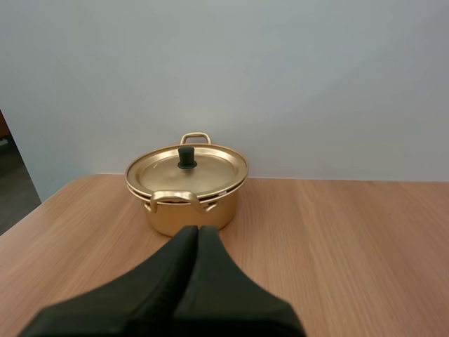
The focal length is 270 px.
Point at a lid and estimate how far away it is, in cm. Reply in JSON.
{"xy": [206, 170], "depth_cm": 37.0}
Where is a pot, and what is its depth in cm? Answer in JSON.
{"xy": [187, 184], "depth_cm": 33.2}
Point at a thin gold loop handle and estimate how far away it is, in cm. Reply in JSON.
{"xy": [192, 135], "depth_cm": 46.2}
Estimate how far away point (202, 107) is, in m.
0.462
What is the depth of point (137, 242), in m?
0.353
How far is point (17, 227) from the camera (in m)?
0.388
